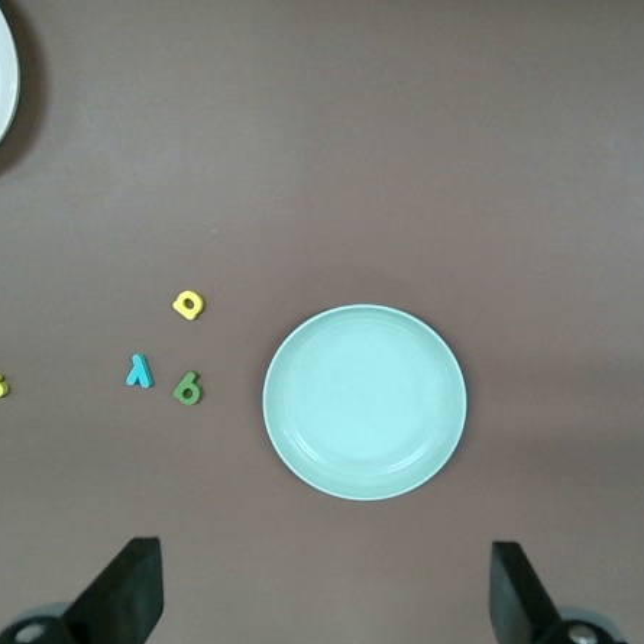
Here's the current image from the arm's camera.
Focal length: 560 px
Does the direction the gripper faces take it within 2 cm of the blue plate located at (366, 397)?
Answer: nope
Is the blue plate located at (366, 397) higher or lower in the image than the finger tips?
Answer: higher
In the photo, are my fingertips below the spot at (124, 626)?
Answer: nope
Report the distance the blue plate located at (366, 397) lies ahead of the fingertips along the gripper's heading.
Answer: 40.1 cm
